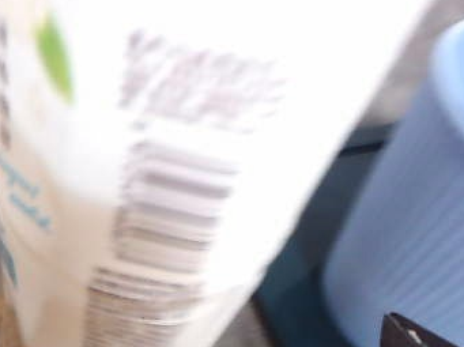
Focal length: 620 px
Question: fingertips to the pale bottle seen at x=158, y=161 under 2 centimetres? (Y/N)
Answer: N

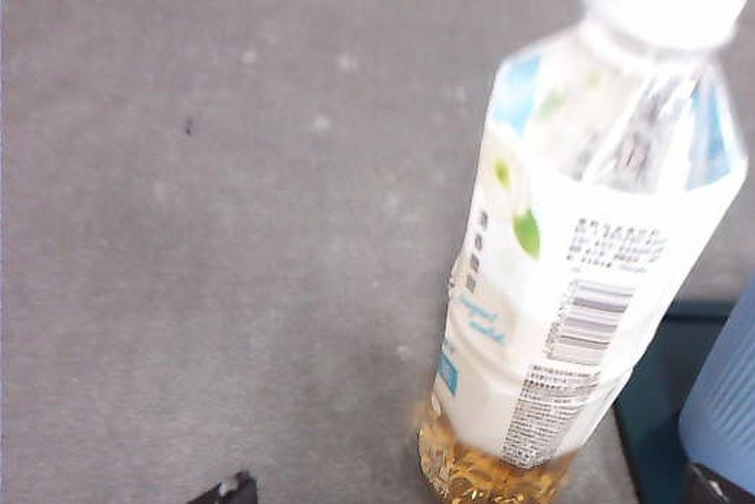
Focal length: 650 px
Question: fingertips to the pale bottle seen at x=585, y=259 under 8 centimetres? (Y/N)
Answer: Y

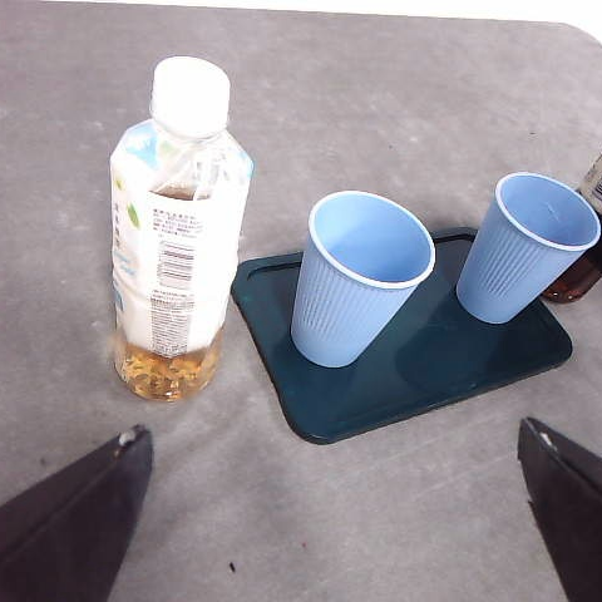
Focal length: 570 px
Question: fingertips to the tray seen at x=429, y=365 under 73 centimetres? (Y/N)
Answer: Y

